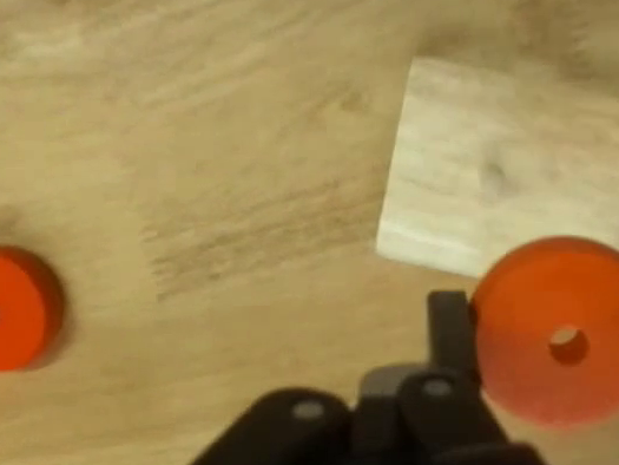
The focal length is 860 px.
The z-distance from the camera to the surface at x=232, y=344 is 0.260 m.
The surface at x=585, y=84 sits 0.228 m from the camera.
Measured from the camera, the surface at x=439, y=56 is 0.234 m away.
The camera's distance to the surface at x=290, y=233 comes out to 0.251 m.
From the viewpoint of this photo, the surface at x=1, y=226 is 0.266 m away.
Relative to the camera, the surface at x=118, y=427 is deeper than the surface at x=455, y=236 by 0.039 m.
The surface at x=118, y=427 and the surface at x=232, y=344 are 0.046 m apart.
